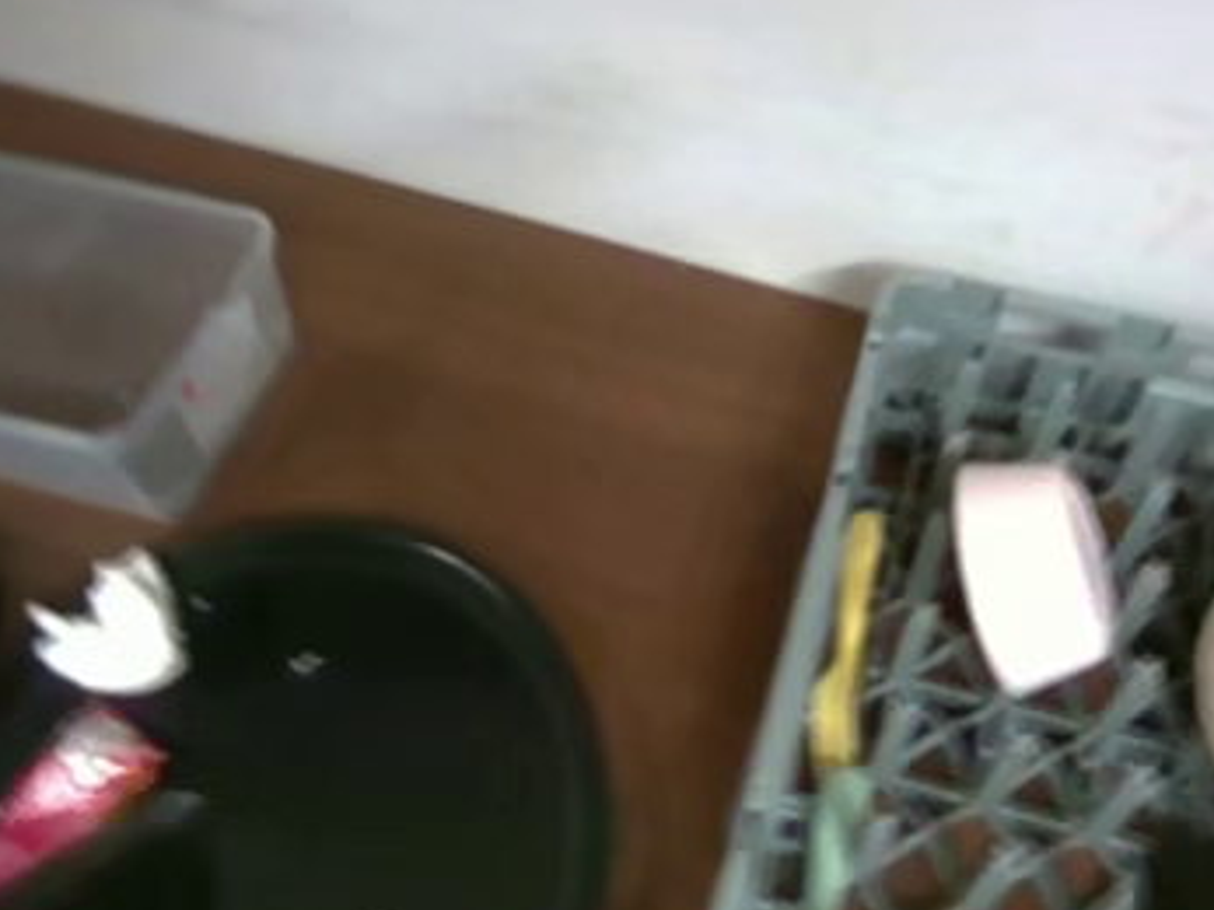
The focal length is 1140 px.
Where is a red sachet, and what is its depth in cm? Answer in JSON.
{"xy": [99, 764], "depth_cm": 57.6}
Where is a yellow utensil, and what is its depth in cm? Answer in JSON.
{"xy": [837, 691], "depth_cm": 59.0}
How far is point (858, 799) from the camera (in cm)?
54.8
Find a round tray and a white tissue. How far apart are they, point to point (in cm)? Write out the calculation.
Round tray: pixel (372, 722), depth ≈ 60.6 cm
White tissue: pixel (113, 652), depth ≈ 59.7 cm
Difference in the image plane ≈ 14.0 cm
Depth difference = 60.6 - 59.7 = 0.9 cm
Straight-line distance = √(difference in the image plane² + depth difference²) = √(14.0² + 0.9²) = 14.0 cm
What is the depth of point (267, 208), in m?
0.851
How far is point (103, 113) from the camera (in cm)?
91.9
